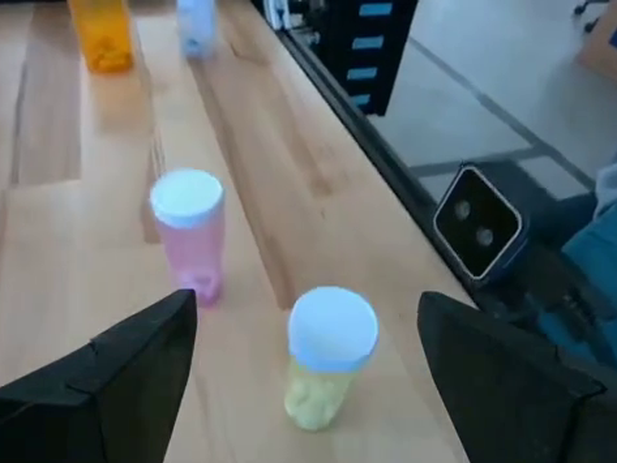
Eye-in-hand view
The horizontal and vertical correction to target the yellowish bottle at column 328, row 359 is 0.4 centimeters to the right and 1.7 centimeters down.
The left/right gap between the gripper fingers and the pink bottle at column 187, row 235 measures 4.4 centimeters to the left.
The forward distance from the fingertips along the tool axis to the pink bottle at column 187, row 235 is 5.3 centimeters.
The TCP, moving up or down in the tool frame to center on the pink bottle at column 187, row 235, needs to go 0.2 centimeters up.
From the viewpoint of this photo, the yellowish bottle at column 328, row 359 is 11.8 centimeters away.
